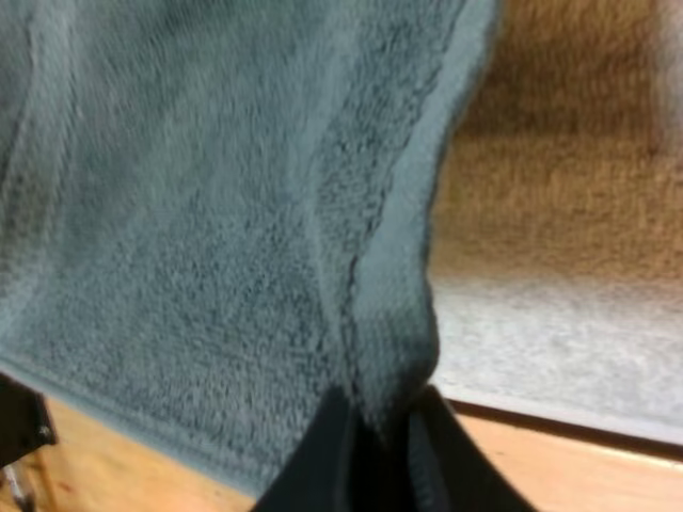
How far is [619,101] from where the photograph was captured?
0.525 ft

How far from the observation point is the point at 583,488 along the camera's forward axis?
20.1cm

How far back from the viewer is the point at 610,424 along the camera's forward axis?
188 millimetres

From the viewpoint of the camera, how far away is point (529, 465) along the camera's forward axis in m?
0.210

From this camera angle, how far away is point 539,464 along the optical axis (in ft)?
0.683

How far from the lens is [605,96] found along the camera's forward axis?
162mm
